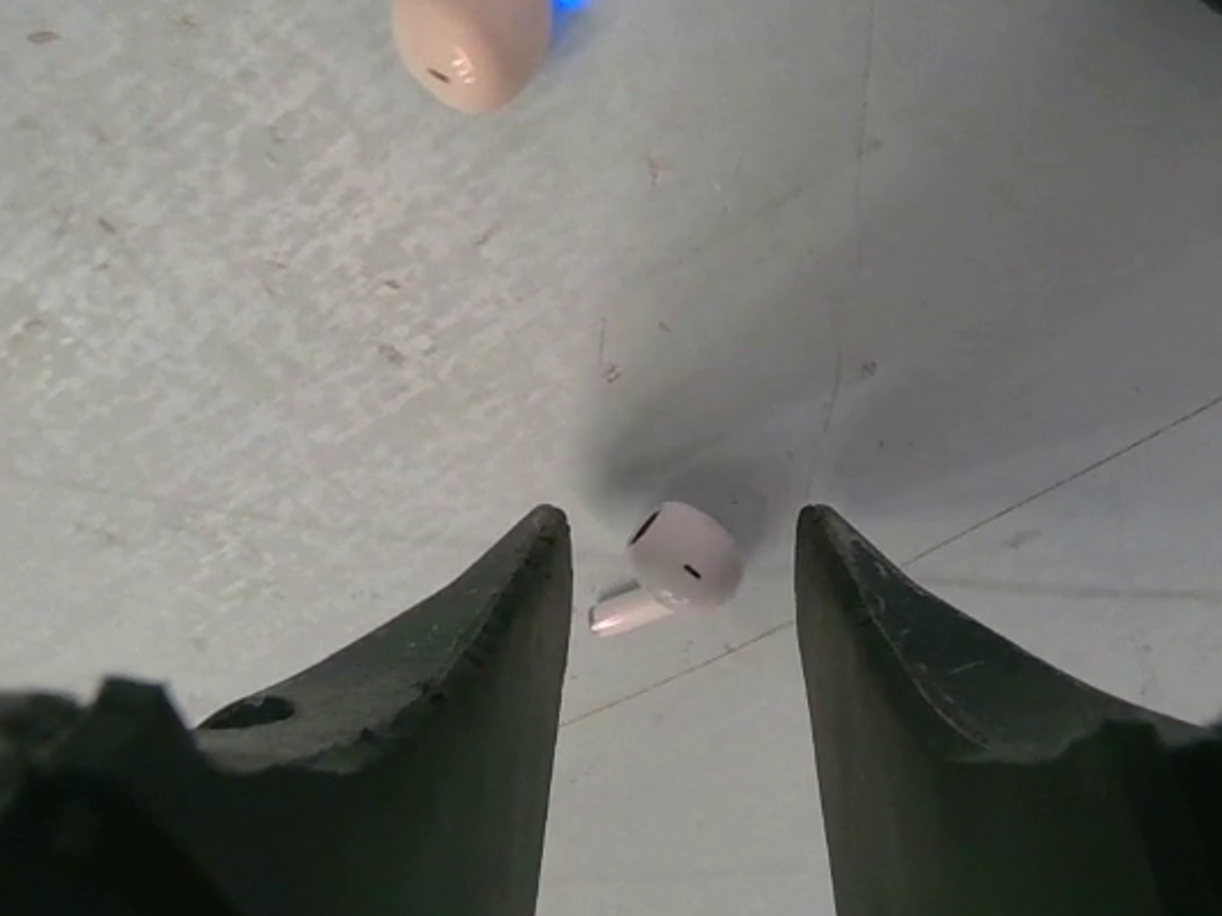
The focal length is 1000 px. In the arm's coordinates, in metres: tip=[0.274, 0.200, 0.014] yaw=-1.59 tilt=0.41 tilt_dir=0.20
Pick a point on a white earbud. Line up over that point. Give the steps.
White earbud: at (684, 553)
Where the gripper would land: (678, 518)
Error right in the image ≈ 0.001 m
Error up in the image ≈ -0.005 m
Image right, in the arm's axes = (cos(yaw), sin(yaw)) = (cos(-1.59), sin(-1.59)) = (-0.019, -1.000)
Image up, in the arm's axes = (-sin(yaw), cos(yaw)) = (1.000, -0.019)
Move = error right × image right + error up × image up = 0.001 × (-0.019, -1.000) + (-0.005) × (1.000, -0.019) = (-0.005, -0.001) m
New position = tip + move = (0.274, 0.200) + (-0.005, -0.001) = (0.269, 0.199) m
Distance to move = √((-0.005)² + (-0.001)²) = 0.005 m
Lined up already (within 0.02 m)? 0.005 < 0.02, so yes
